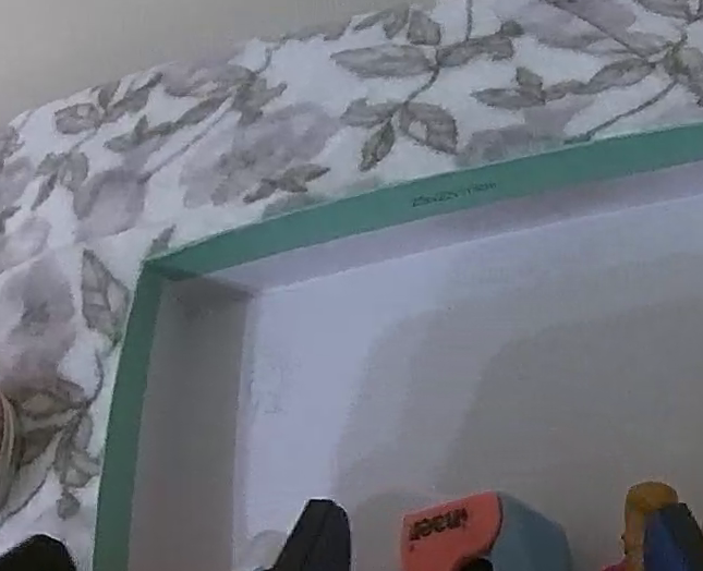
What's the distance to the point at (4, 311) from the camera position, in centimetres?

31 cm

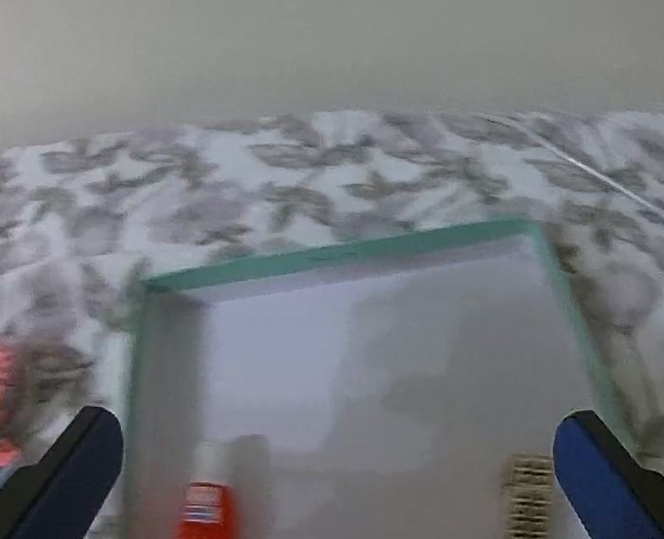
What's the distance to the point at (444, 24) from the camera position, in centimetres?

37 cm

